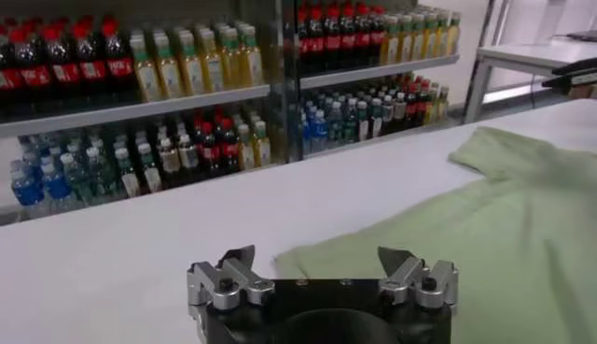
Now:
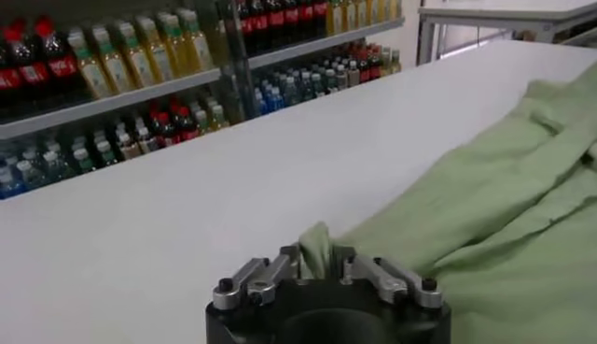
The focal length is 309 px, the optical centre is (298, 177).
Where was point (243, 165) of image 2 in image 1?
[316, 213]
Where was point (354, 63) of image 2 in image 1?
[401, 95]
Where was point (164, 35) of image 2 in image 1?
[221, 46]
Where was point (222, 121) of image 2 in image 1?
[263, 138]
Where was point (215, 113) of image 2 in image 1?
[257, 129]
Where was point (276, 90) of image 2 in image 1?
[320, 113]
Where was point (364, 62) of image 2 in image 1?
[412, 95]
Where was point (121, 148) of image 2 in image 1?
[161, 152]
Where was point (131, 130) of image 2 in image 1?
[171, 134]
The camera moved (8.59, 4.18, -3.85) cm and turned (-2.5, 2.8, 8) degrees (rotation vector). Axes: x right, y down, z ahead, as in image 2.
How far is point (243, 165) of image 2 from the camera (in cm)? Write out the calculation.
In image 1: (316, 213)
Lens distortion: small
Without the rotation = (316, 213) rotated by (2.5, -2.8, -8) degrees = (305, 198)
Shift in x = 305 − 243 = 62 px
Pixels from centre = 305 − 298 = 7 px
Depth = (focal length × move right − pixels from centre × move ahead) ÷ shift = (309 × 8.59 − 7 × (-3.85)) ÷ 62 = (2654.31 − (-26.95)) ÷ 62 = 2681.26 ÷ 62 = 43.2 cm
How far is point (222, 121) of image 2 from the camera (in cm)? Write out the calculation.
In image 1: (263, 138)
Lens distortion: small
Without the rotation = (263, 138) rotated by (2.5, -2.8, -8) degrees = (241, 130)
Shift in x = 241 − 222 = 19 px
Pixels from centre = 241 − 298 = -57 px
Depth = (focal length × move right − pixels from centre × move ahead) ÷ shift = (309 × 8.59 − (-57) × (-3.85)) ÷ 19 = (2654.31 − 219.45) ÷ 19 = 2434.86 ÷ 19 = 128.2 cm
